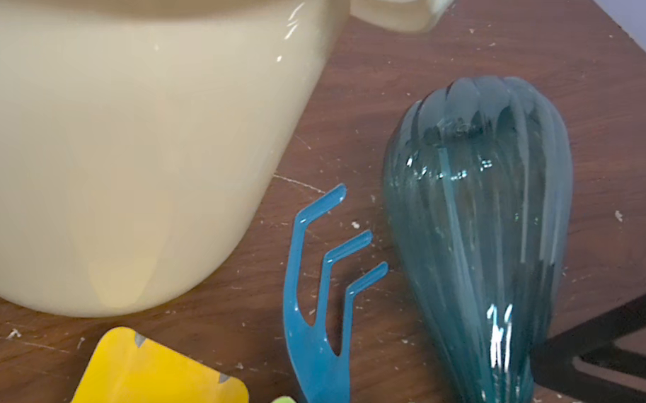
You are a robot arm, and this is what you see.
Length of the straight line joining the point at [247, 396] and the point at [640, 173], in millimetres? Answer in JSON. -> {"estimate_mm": 391}
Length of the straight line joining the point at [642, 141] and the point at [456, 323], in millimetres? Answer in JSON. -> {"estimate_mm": 337}
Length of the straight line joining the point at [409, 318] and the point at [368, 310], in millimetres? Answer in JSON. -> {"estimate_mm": 24}
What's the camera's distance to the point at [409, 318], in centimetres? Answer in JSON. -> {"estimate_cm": 27}
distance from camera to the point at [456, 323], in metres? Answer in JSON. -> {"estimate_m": 0.23}
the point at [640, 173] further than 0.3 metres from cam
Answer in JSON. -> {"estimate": true}
